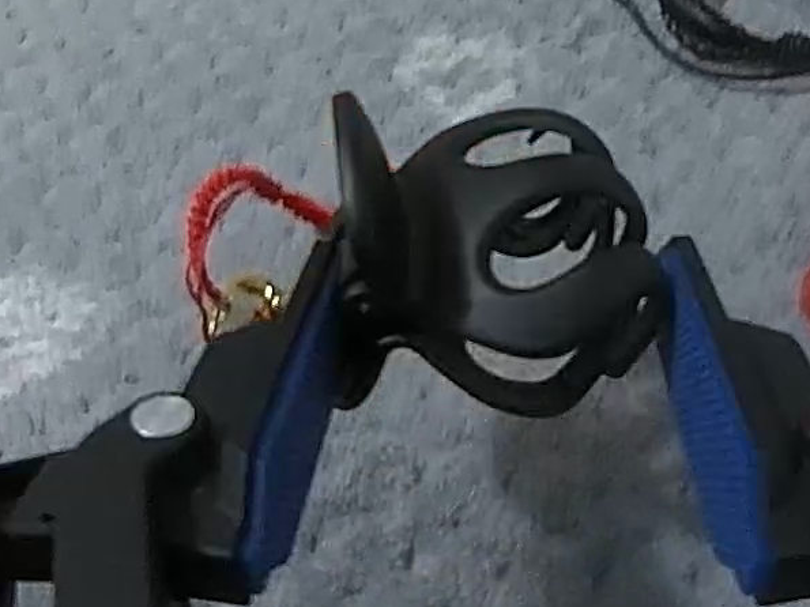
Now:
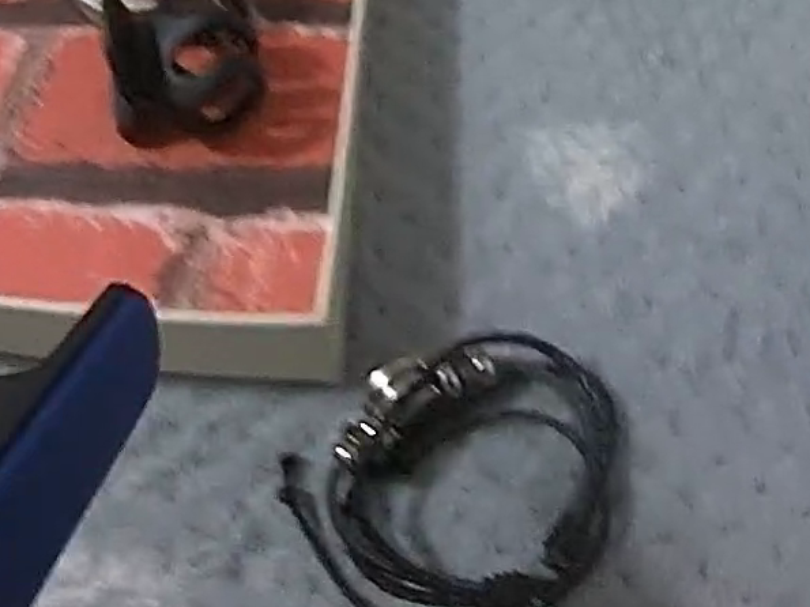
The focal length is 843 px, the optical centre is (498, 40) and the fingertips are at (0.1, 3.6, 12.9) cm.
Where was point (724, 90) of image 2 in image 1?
out of view
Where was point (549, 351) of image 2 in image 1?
out of view
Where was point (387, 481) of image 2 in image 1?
out of view
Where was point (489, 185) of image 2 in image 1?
out of view
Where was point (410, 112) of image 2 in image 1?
out of view
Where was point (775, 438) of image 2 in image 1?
out of view
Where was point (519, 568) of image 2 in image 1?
[802, 32]
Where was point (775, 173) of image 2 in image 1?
out of view
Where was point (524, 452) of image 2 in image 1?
out of view
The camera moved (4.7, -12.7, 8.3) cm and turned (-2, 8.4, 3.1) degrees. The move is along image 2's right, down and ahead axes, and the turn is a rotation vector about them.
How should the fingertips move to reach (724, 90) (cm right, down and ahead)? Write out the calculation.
Match in image 1: out of view, so can't triangulate
Depth ≈ 26.6 cm
Right of the camera ≈ 7.3 cm
Down from the camera ≈ 1.6 cm
Offset = (right, down, depth) - fingertips = (7.3, 1.6, 26.6) - (0.1, 3.6, 12.9) = (7.2, -2.0, 13.7) cm
Would the fingertips close on that exact spot? no
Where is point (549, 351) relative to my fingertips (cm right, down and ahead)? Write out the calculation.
Match in image 1: out of view, so can't triangulate
Depth ≈ 18.9 cm
Right of the camera ≈ 1.2 cm
Down from the camera ≈ 7.4 cm
Offset = (right, down, depth) - fingertips = (1.2, 7.4, 18.9) - (0.1, 3.6, 12.9) = (1.1, 3.8, 6.0) cm
Would the fingertips close on that exact spot? no
